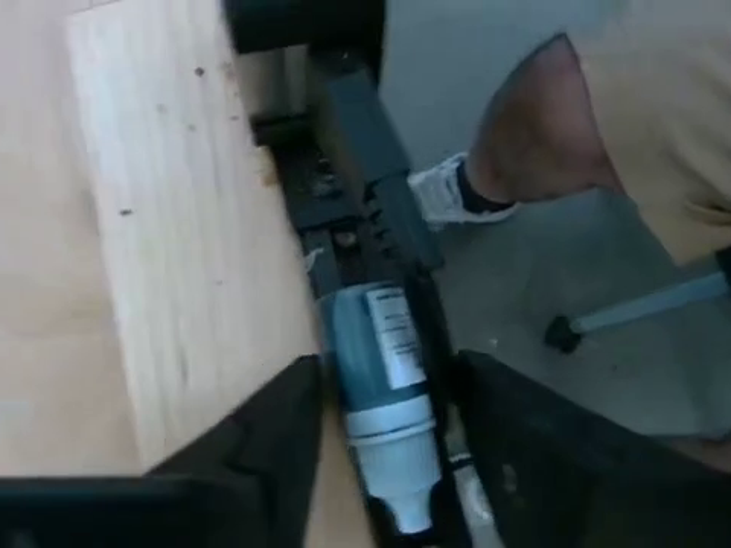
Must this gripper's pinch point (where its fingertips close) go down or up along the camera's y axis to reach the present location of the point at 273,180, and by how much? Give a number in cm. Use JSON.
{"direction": "up", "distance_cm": 4.1}

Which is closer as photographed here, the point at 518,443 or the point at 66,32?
the point at 518,443

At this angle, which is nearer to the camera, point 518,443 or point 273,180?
point 518,443

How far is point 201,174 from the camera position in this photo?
108 mm

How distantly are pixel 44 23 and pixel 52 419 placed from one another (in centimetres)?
9.3

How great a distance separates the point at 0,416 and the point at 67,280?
32 millimetres

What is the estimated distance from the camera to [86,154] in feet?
0.36

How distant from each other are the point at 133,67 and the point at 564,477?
0.12 metres

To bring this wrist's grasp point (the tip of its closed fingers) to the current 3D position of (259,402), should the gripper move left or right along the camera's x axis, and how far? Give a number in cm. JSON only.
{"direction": "left", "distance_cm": 2.2}

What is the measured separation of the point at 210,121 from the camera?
4.35 inches

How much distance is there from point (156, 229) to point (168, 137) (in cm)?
2.1

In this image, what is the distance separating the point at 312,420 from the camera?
0.09m

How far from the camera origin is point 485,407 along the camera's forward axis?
91mm

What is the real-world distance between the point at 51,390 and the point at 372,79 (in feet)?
0.30

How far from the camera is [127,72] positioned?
112 millimetres

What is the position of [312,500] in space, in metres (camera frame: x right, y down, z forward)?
(-0.011, 0.045, 0.098)

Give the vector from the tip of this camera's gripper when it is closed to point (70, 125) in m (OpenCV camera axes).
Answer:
(-0.072, -0.055, 0.000)

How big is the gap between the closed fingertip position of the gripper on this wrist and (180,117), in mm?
73

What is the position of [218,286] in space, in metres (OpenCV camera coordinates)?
(-0.032, 0.003, 0.105)

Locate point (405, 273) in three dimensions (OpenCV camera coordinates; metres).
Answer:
(0.007, 0.000, 0.094)

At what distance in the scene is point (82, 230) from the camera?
10.6 cm

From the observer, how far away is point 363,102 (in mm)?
93

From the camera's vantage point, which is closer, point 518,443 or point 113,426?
point 518,443

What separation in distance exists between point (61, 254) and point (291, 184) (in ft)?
0.17

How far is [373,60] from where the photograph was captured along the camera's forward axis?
0.10 meters
